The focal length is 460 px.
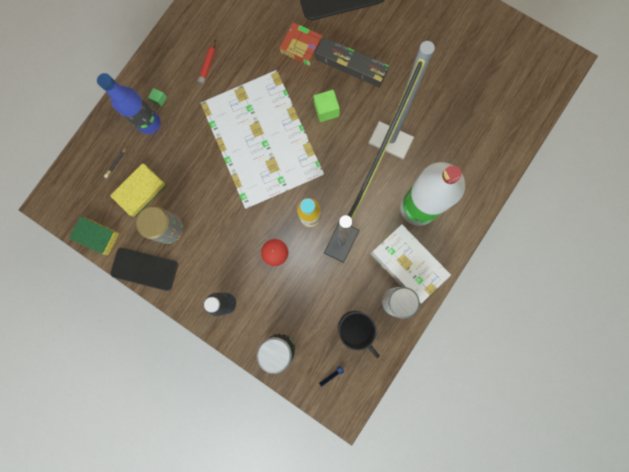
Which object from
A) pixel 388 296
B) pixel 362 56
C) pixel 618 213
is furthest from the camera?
pixel 618 213

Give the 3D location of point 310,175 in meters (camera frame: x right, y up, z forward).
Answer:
(-0.009, 0.147, 1.122)

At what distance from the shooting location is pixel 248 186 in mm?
1124

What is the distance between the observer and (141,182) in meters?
1.11

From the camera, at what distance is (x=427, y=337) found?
173.3cm

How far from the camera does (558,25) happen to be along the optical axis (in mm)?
1872

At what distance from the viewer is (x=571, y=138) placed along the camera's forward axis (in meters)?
1.81

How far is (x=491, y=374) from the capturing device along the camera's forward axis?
1707mm

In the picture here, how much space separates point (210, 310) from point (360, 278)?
0.36 metres

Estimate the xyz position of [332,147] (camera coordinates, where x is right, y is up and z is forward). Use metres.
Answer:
(0.046, 0.218, 1.129)

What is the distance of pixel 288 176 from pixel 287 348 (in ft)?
1.36

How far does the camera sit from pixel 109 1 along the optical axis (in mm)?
1958

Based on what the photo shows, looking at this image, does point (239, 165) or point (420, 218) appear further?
point (239, 165)

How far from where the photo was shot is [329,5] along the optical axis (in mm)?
1167

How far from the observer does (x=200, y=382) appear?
5.714ft

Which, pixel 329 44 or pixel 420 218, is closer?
pixel 420 218

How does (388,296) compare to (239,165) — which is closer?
(388,296)

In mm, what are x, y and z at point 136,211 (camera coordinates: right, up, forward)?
(-430, 60, 1105)

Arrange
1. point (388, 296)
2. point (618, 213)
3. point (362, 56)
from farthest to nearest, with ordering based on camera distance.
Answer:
point (618, 213) > point (362, 56) > point (388, 296)

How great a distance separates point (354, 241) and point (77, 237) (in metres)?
0.66

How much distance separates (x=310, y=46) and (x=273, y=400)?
49.00 inches

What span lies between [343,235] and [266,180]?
1.035 ft

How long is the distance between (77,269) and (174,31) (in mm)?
1083
